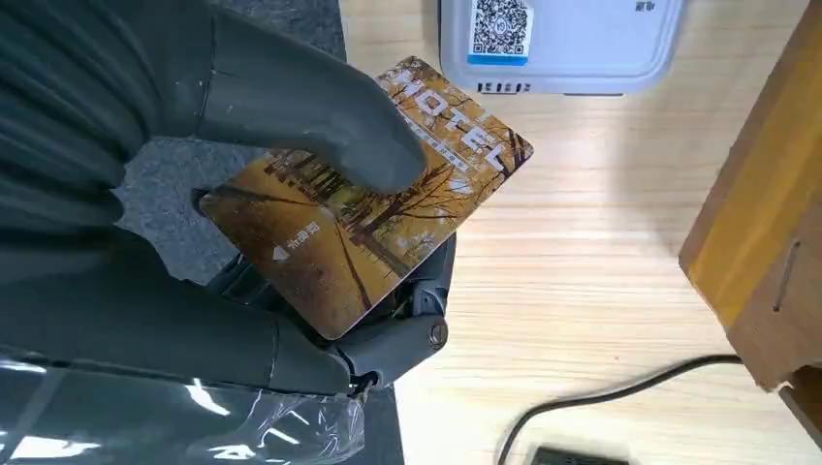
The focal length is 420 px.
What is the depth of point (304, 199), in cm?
12.1
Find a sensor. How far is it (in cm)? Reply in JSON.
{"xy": [559, 42], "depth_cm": 16.1}
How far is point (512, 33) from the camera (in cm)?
16.1
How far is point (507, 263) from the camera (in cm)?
24.3
